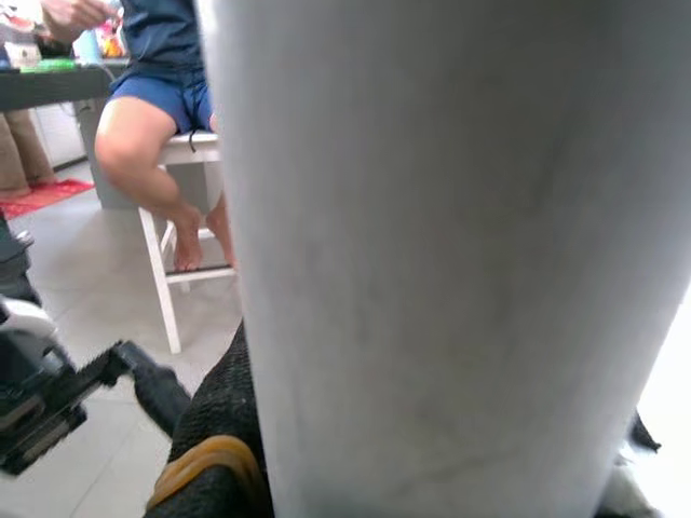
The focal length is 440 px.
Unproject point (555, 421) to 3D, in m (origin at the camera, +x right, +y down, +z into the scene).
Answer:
(0.027, 0.022, 0.055)

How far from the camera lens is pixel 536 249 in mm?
46

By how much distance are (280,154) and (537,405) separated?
4.3cm

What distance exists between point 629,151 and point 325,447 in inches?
2.05

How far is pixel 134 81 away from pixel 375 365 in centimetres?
109.2

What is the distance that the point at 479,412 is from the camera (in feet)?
0.176

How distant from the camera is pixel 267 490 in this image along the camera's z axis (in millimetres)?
67

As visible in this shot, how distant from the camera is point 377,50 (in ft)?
0.141

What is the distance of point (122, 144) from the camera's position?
36.28 inches

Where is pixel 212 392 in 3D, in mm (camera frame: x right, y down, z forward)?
(-21, 22, 68)

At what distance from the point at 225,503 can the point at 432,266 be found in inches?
1.79

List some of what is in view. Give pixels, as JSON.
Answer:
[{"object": "white stool", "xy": [174, 269]}]

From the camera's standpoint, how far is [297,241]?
0.052m

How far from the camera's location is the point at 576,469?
0.199 feet

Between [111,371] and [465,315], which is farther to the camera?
[111,371]

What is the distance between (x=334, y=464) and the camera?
0.062 m

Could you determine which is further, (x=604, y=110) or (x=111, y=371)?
(x=111, y=371)
